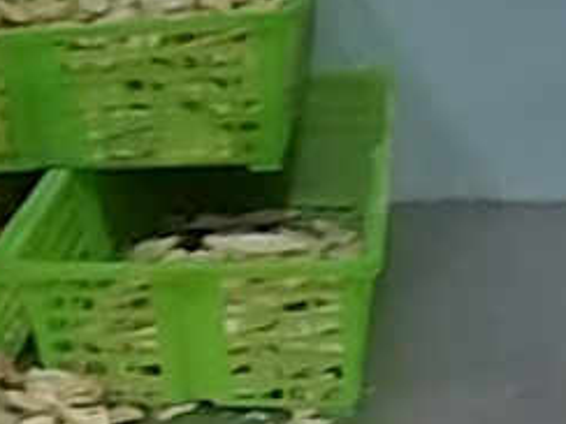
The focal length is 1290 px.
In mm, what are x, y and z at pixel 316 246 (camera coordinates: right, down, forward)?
(23, 25, 953)

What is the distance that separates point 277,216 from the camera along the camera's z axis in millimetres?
1025

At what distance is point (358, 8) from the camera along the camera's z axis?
98.1 centimetres

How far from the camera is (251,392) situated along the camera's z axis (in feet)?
2.53

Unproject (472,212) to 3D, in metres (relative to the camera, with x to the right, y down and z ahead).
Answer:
(0.139, 0.000, 1.006)

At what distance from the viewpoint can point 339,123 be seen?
1.10 metres

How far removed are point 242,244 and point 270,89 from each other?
14.3 cm

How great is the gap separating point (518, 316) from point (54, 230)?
1.168 feet

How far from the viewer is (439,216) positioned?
99.2cm

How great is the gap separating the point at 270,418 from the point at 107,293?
0.12m

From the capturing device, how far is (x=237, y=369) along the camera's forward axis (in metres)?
0.77

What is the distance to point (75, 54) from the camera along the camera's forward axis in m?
0.84

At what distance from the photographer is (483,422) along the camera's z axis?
76.3 cm

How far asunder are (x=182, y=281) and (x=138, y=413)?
0.288 ft

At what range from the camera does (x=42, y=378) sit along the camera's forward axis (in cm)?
75.6

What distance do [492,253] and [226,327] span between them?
0.32 meters

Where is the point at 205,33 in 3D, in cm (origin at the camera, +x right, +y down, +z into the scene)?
(-5.1, -11.7, 85.1)

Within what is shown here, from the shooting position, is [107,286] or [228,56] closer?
[107,286]

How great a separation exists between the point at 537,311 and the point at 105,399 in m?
0.39
